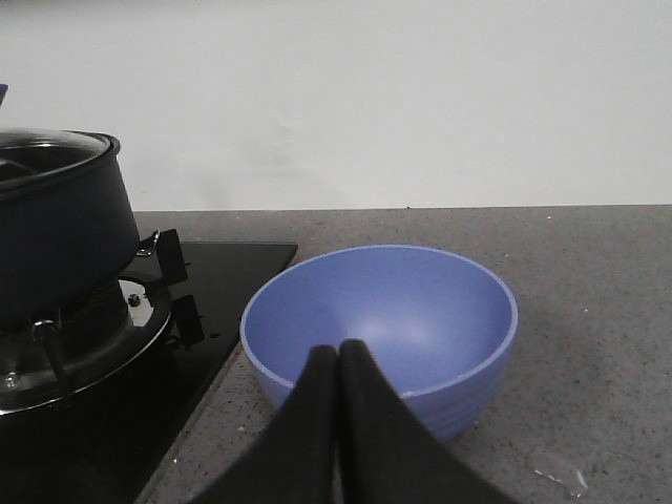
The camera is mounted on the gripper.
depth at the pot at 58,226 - 32.0 centimetres
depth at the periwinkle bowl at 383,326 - 34.5 centimetres
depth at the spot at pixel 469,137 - 54.5 centimetres
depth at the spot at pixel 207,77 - 57.0 centimetres
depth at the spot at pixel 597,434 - 28.0 centimetres
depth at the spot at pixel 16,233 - 30.3 centimetres
